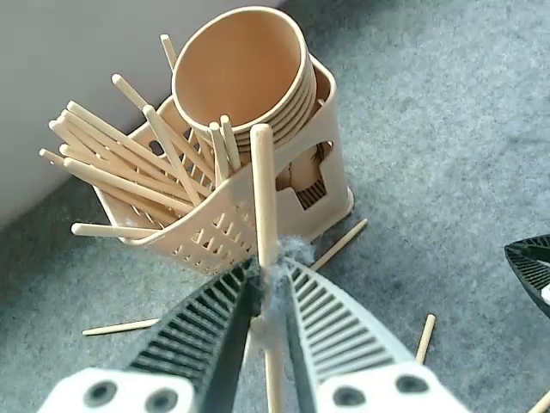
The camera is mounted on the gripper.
In this image, the depth of the spot at pixel (485, 204) is roughly 32 centimetres.
Measured from the camera, the spot at pixel (395, 237) is 33 centimetres away.
From the camera's viewpoint, the farther of the basket at (206, 240) and the spot at pixel (84, 45) is the spot at pixel (84, 45).
Seen from the camera, the spot at pixel (410, 253) lies at a depth of 32 centimetres.
